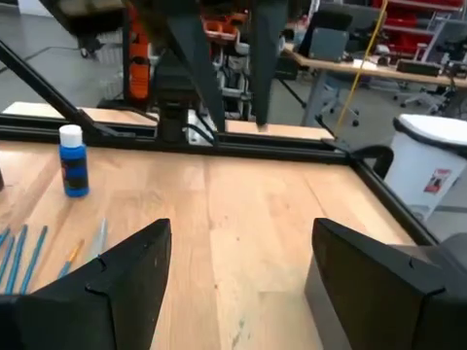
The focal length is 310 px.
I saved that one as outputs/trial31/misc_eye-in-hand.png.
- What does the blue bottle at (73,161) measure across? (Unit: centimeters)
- Approximately 3.1 centimetres
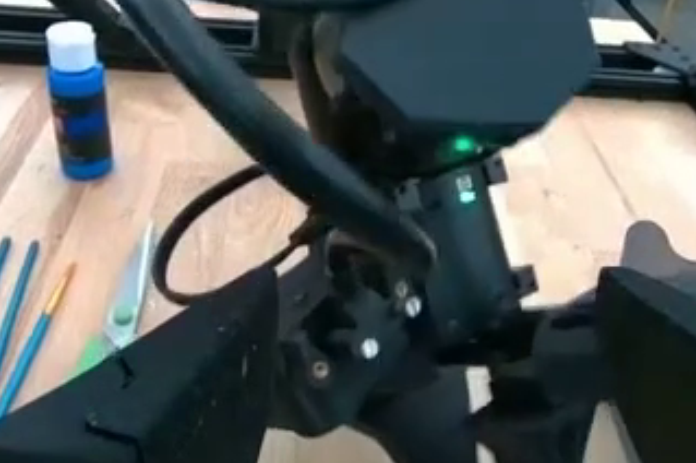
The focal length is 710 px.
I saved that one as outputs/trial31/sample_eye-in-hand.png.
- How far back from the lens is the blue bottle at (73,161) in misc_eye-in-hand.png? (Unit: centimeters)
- Approximately 41.4 centimetres
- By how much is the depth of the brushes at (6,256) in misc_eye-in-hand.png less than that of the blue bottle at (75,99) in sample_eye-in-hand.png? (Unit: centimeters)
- 8.6 centimetres
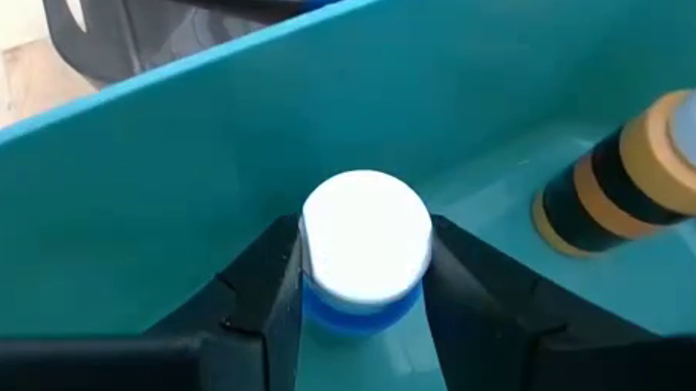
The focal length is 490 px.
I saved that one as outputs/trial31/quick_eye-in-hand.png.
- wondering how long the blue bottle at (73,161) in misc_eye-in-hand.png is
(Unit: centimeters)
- Approximately 10.4 centimetres
